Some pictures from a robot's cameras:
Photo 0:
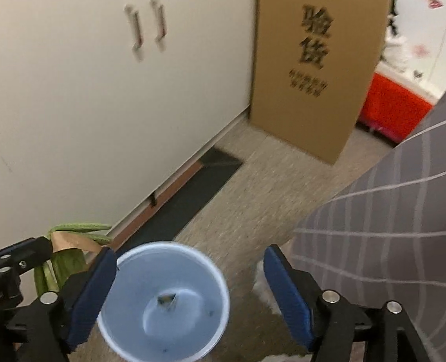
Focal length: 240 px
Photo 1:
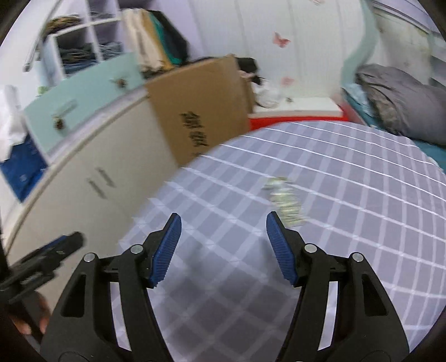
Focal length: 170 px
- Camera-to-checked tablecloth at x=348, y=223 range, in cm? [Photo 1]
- The camera is 14 centimetres from the checked tablecloth at x=348, y=223.
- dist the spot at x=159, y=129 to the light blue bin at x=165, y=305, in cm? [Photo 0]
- Approximately 48 centimetres.
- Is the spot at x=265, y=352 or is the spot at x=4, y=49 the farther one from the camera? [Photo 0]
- The spot at x=265, y=352 sits farther back.
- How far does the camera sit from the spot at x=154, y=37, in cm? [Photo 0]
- The camera is 45 centimetres from the spot at x=154, y=37.
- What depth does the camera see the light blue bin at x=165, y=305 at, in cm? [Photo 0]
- Estimated at 56 centimetres.
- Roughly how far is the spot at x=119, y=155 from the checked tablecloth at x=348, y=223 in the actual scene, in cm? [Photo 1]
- ~86 centimetres
